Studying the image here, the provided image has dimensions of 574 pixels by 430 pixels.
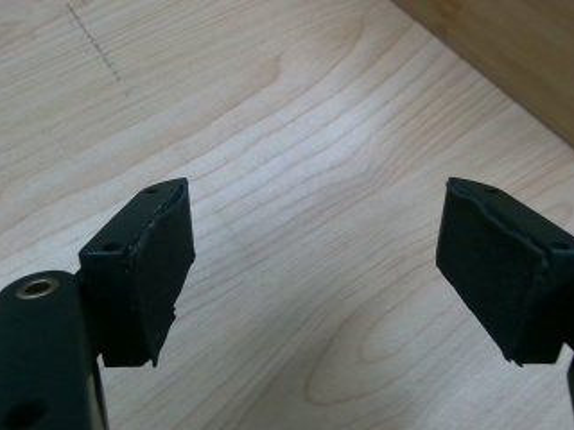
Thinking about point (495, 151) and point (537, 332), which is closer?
point (537, 332)

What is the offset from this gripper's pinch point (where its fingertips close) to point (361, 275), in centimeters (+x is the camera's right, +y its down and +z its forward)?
(1.6, 1.9, 2.8)

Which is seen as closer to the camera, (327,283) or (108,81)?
(327,283)

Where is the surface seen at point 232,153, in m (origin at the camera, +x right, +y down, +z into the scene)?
(-0.023, -0.026, 0.161)

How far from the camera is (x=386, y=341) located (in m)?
0.13

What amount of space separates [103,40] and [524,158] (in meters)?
0.20

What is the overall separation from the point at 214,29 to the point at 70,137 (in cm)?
8.6

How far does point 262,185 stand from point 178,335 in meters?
0.06

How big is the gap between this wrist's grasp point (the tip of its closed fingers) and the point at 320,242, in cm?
3.4

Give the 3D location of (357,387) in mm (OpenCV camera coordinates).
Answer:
(23, 55, 123)

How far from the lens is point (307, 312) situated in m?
0.13

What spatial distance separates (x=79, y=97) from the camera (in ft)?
0.57

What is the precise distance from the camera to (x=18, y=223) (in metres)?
0.15

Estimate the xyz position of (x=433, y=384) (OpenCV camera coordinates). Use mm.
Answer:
(47, 54, 124)

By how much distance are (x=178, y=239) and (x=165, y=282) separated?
1.2 centimetres

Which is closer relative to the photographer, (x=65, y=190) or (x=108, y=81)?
(x=65, y=190)

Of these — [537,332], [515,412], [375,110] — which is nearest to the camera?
[537,332]

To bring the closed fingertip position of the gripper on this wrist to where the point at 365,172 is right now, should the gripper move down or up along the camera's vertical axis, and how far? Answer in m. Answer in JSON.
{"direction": "up", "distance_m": 0.019}

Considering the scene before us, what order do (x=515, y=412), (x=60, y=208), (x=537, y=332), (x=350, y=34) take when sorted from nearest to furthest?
(x=537, y=332) → (x=515, y=412) → (x=60, y=208) → (x=350, y=34)

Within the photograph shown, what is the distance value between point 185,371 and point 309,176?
84mm

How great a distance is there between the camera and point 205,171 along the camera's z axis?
15.8 centimetres

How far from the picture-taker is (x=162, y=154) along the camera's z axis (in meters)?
0.16

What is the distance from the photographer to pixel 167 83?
0.18 m

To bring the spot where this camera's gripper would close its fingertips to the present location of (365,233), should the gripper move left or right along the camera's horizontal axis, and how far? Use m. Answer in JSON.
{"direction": "right", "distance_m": 0.018}

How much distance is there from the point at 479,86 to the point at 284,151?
0.317ft

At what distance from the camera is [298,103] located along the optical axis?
17.3cm

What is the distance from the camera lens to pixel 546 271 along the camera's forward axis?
7.0 centimetres
